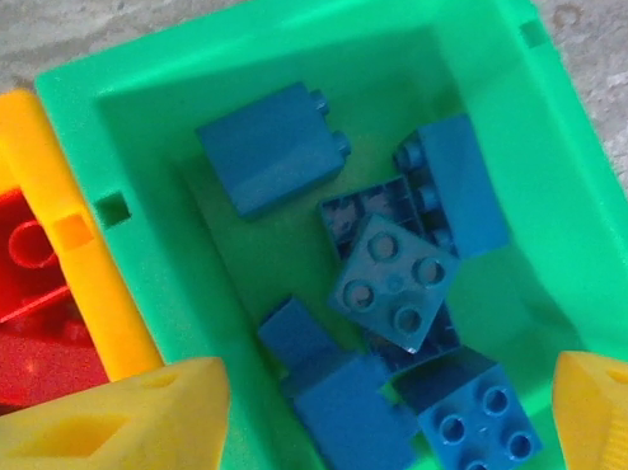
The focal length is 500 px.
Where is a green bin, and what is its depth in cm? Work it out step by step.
Position in the image: (273, 29)
Edges: (164, 357), (599, 142)
Apparent span = sqrt((599 - 164)^2 + (357 - 142)^2) = 485 px
Real span: about 11.7 cm
Depth = focal length * real span / apparent span = 500 * 11.7 / 485 = 12.1 cm
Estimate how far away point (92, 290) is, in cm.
10.8
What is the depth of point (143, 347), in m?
0.108
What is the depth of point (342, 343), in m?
0.186
